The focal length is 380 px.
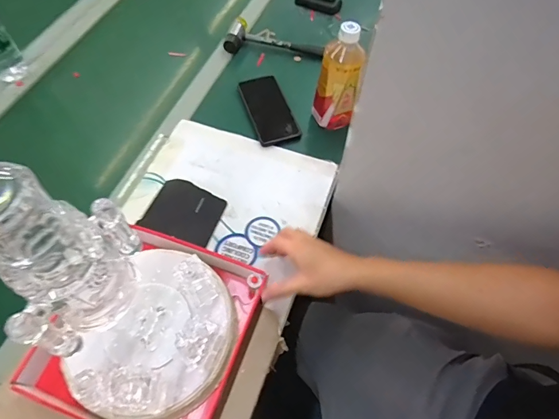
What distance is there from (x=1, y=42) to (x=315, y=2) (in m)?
0.644

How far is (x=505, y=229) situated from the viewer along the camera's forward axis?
23.51 inches

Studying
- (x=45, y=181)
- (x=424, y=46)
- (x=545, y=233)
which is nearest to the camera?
(x=424, y=46)

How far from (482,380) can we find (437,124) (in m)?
0.357

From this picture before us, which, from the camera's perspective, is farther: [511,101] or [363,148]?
[363,148]

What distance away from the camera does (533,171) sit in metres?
0.507

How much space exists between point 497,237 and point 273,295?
384 mm

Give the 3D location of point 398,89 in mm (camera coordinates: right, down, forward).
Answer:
(183, -185, 590)

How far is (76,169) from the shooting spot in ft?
2.619

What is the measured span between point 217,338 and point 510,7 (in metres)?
0.472

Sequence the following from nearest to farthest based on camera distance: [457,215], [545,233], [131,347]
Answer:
[131,347] < [545,233] < [457,215]

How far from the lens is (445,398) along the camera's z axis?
1.398ft

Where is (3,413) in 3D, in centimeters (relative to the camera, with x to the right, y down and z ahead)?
(-33.9, 25.0, 46.7)

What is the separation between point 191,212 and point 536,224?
20.44 inches

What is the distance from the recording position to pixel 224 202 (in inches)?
24.60

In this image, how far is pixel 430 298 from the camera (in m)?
0.423

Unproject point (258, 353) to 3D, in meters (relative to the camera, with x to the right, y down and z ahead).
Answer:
(-0.028, 0.192, 0.509)

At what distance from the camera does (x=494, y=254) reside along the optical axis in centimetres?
63.1

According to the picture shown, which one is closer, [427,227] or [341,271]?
[341,271]

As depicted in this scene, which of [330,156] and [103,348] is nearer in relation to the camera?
[103,348]

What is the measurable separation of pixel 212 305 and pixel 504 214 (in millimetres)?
455

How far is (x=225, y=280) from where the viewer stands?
1.808 ft

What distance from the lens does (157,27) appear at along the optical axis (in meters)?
0.845
